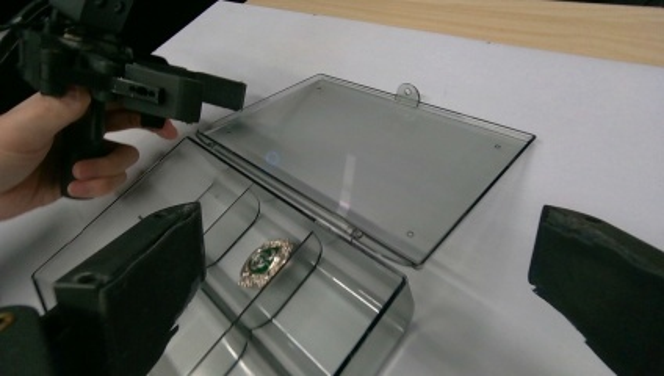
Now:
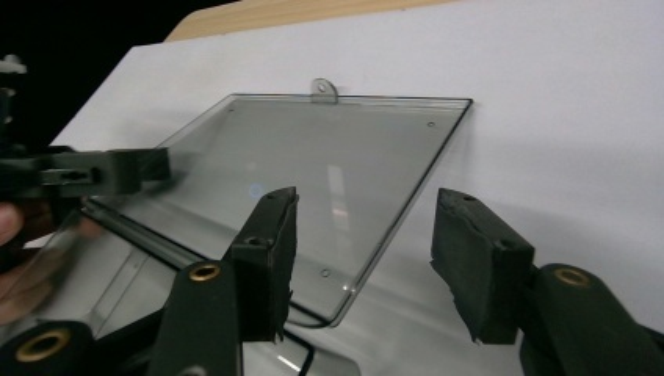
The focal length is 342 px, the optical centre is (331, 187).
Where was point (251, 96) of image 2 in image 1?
[337, 79]
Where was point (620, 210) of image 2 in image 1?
hidden
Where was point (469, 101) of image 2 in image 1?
[532, 136]
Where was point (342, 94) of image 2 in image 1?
[423, 101]
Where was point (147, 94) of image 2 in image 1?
[233, 50]
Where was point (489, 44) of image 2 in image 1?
[559, 94]
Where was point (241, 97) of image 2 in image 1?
[329, 79]
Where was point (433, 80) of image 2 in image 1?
[505, 111]
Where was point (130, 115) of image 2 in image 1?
[214, 64]
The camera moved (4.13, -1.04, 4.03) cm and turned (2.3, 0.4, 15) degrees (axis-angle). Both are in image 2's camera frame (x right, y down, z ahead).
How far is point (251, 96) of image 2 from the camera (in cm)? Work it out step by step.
Same point in image 1: (337, 79)
Lens distortion: small
With the camera's turn undone = (337, 79) rotated by (-2.3, -0.4, -15) degrees = (309, 96)
Parallax in x = 309 - 251 = 58 px
Pixels from centre = 309 - 331 = -22 px
Depth = (focal length · move right - pixels from centre · move ahead) / parallax = (342 · 4.13 - (-22) · 4.03) / 58 = (1412.46 - (-88.66)) / 58 = 1501.12 / 58 = 25.9 cm
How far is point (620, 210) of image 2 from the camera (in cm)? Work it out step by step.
Same point in image 1: hidden, so can't triangulate
Estimated depth ≈ 11.3 cm
